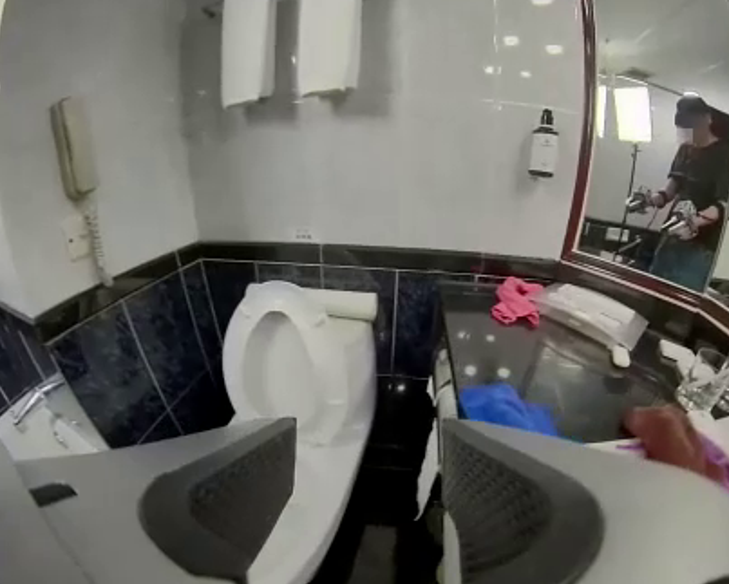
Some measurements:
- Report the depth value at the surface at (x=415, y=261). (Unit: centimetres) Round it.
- Its depth is about 76 centimetres.
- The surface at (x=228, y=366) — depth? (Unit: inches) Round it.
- 27 inches, roughly.
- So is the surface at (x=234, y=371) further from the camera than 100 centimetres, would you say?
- No.
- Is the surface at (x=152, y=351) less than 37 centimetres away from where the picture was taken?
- No.
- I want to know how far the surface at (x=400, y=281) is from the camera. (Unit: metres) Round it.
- 0.80 metres or so.
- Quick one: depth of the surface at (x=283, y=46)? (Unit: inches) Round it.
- It's roughly 22 inches from the lens.
